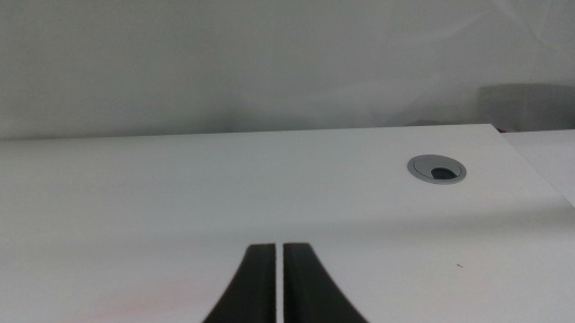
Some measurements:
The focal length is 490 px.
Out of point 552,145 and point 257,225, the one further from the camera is point 552,145.
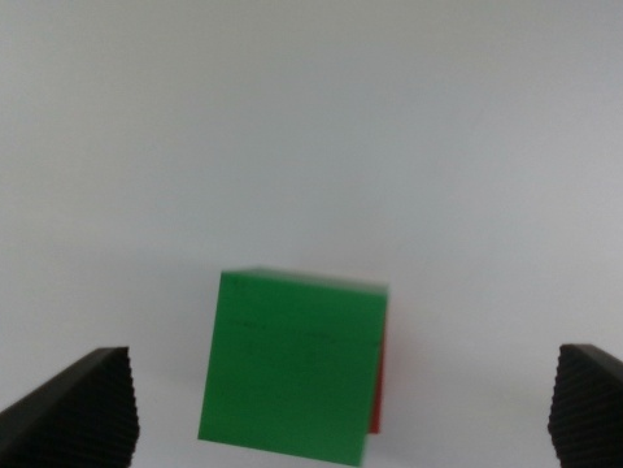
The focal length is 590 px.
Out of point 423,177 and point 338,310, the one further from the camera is point 423,177.
